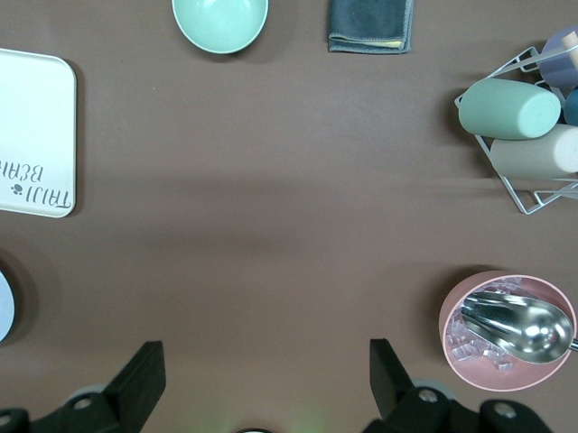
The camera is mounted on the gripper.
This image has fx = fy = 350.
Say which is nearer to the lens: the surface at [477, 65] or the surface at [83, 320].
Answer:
the surface at [477, 65]
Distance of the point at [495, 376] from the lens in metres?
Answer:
approx. 0.564 m
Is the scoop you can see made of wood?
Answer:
No, it's shiny metal.
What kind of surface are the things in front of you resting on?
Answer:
They are on a plain, smooth brownish-grey surface.
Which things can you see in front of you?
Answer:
Two bowls, a metal scoop, clear ice-like pieces, a folded cloth, a white rack holding cups, and a white mat or tray with writing.
